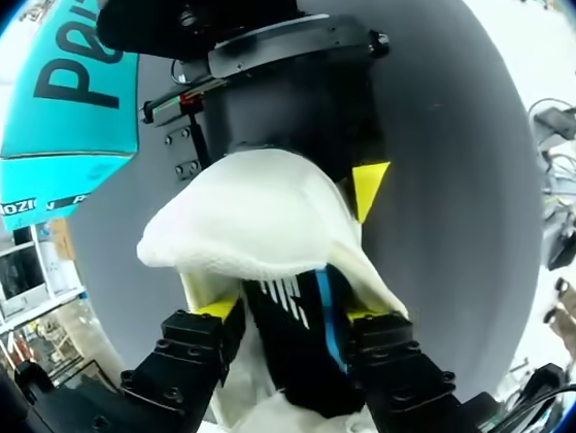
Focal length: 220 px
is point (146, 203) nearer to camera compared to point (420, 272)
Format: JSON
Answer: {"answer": false}
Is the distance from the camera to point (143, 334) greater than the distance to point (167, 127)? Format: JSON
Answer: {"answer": true}
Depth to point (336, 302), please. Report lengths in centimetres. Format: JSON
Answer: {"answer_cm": 9.4}
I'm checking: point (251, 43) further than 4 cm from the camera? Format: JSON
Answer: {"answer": true}
